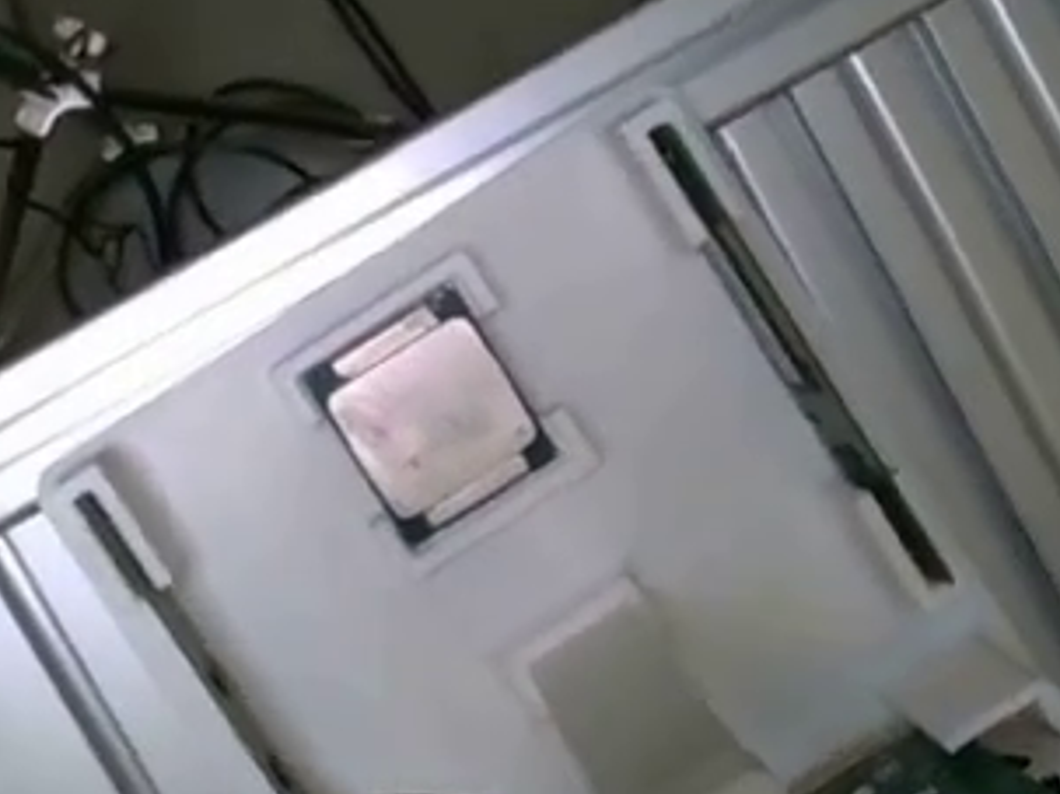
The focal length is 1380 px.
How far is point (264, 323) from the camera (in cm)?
36.3
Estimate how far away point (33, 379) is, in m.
0.366
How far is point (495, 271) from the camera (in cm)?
35.8
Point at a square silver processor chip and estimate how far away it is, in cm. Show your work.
Position in the image: (428, 410)
Edges: (380, 332), (483, 499)
Span in pixels = √((483 - 380)² + (499 - 332)²) = 196 px
Physical span ≈ 5.0 cm
Depth = focal length · physical span / span in pixels = 1380 · 5.0 / 196 = 35.2 cm
